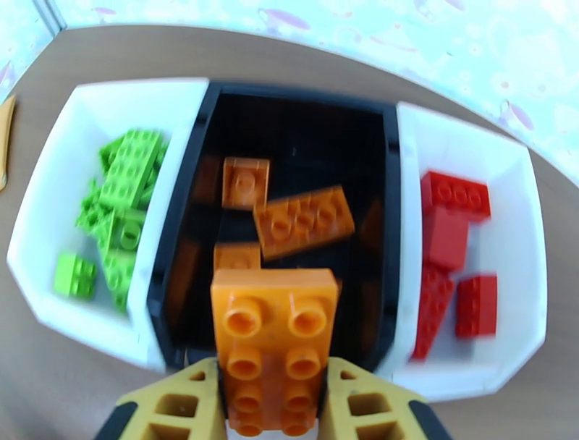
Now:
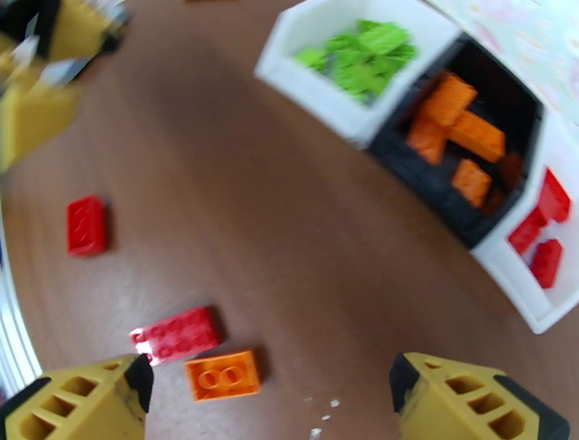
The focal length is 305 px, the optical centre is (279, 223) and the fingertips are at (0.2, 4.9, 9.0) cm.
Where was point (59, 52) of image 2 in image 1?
out of view
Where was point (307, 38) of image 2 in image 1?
[55, 241]
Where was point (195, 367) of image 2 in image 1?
out of view
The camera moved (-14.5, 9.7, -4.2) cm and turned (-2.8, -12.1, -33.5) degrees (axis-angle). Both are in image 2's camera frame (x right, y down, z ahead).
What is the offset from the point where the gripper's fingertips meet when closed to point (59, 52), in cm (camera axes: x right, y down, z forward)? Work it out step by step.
Match in image 1: out of view, so can't triangulate
Depth ≈ 13.6 cm
Right of the camera ≈ -15.2 cm
Down from the camera ≈ -11.8 cm
Offset = (right, down, depth) − fingertips = (-15.2, -11.8, 13.6) − (0.2, 4.9, 9.0) = (-15.4, -16.7, 4.6) cm
Between the fingers? no
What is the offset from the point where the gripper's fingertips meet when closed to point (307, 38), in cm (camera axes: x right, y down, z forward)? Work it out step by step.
Match in image 1: (55, 241)
Lens distortion: too large to triangulate
Depth ≈ 24.1 cm
Right of the camera ≈ 2.7 cm
Down from the camera ≈ -17.1 cm
Offset = (right, down, depth) − fingertips = (2.7, -17.1, 24.1) − (0.2, 4.9, 9.0) = (2.5, -22.0, 15.1) cm
Between the fingers? no
